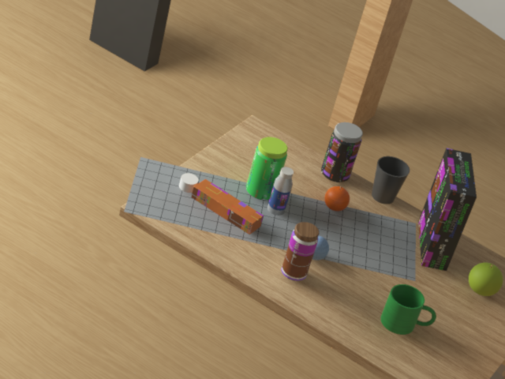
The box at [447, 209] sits 10 feet from the camera.
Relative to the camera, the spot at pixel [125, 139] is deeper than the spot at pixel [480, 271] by 4 feet.
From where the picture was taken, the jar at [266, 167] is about 10 feet away.
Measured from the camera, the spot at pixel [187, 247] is 10 feet away.
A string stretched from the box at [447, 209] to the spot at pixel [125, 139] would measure 5 feet.
